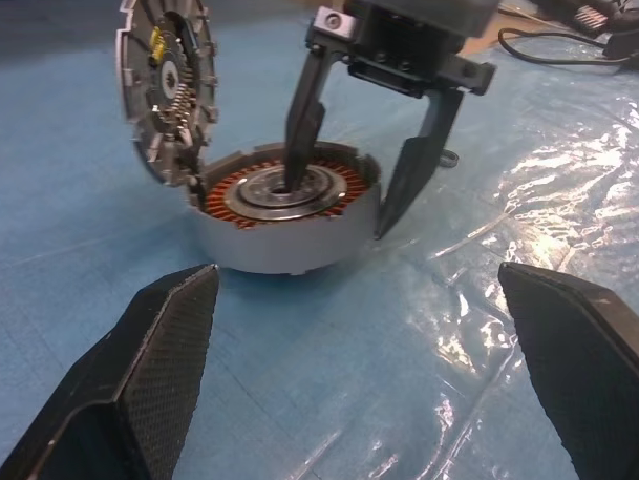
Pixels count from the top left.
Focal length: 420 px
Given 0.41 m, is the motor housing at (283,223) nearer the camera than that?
yes
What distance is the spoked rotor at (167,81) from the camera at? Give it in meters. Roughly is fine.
Close to 0.17 m.
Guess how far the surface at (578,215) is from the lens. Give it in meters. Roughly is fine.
Its depth is about 0.28 m.
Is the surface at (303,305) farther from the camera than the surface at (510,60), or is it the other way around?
It would be the surface at (510,60).
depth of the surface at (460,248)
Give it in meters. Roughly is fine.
Depth: 0.24 m.
